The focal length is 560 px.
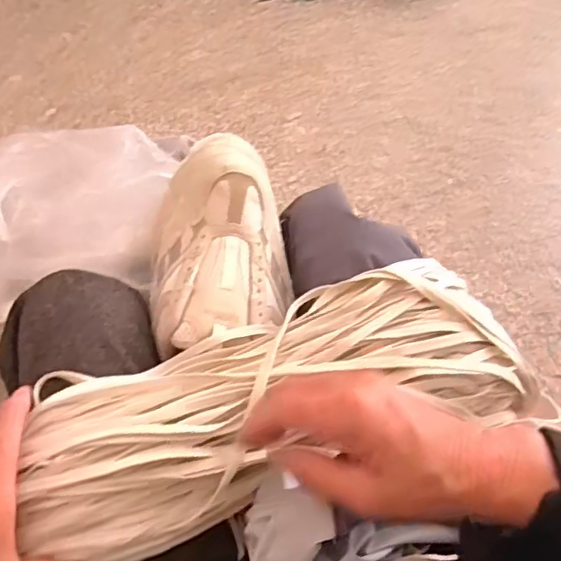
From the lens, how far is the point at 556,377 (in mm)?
923

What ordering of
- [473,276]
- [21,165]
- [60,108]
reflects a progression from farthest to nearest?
[60,108] > [473,276] > [21,165]

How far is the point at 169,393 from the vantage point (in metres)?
0.396

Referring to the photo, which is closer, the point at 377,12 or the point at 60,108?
the point at 60,108

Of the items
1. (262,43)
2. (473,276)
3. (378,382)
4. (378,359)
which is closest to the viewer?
(378,382)

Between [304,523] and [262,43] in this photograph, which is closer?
[304,523]

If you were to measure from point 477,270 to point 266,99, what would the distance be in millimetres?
575

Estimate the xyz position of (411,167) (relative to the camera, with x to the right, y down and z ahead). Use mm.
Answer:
(272, -233, 1164)

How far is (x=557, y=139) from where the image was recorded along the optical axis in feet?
4.015

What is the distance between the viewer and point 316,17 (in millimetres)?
1386

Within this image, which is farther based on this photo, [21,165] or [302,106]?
[302,106]

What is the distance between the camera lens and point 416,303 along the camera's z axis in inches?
16.86

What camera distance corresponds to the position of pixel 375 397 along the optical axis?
0.285 m

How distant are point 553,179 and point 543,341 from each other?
393mm

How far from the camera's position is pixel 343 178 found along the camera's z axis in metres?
1.132

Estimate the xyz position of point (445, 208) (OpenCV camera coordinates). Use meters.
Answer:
(0.324, -0.141, 1.103)

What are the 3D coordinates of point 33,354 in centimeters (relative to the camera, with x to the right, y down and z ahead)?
(-18.5, 5.5, 41.8)

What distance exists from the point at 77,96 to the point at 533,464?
117.9 cm

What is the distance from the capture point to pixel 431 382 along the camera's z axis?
40.0 cm

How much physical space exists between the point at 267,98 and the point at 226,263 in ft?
2.754

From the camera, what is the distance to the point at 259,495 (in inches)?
15.59

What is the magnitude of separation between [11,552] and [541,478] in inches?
11.75

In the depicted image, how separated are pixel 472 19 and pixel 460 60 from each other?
0.553ft
